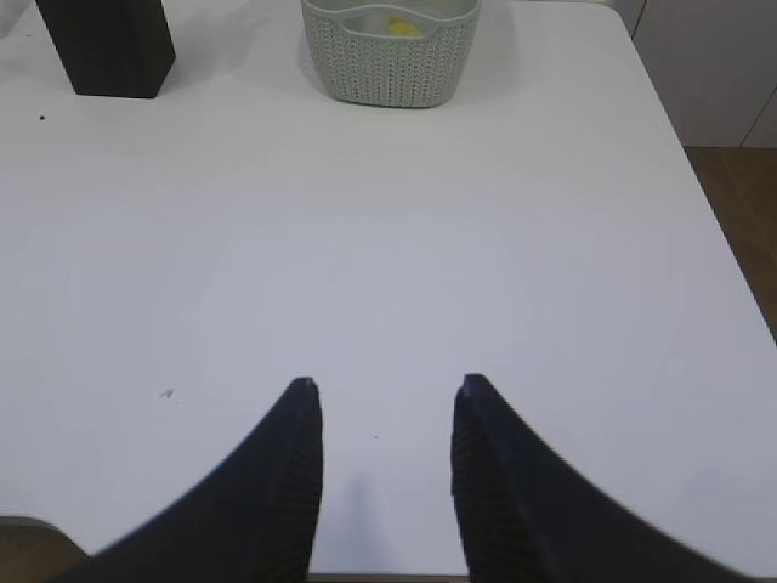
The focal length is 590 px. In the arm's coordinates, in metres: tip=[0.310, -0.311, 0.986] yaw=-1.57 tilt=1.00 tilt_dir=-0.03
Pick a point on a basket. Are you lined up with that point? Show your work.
Basket: at (368, 66)
Spot straight below the gripper: (364, 551)
Error right in the picture ≈ 0.003 m
Error up in the picture ≈ 0.375 m
Picture right, in the arm's axes = (cos(yaw), sin(yaw)) = (cos(-1.57), sin(-1.57)) = (0.001, -1.000)
Picture up, in the arm's axes = (-sin(yaw), cos(yaw)) = (1.000, 0.001)
Move = error right · picture right + error up · picture up = 0.003 · (0.001, -1.000) + 0.375 · (1.000, 0.001) = (0.375, -0.003) m
Goal = tip + move = (0.310, -0.311) + (0.375, -0.003) = (0.685, -0.314) m
Distance to move = √(0.375² + (-0.003)²) = 0.375 m
Lined up (within 0.02 m)? 0.375 ≥ 0.02, so no
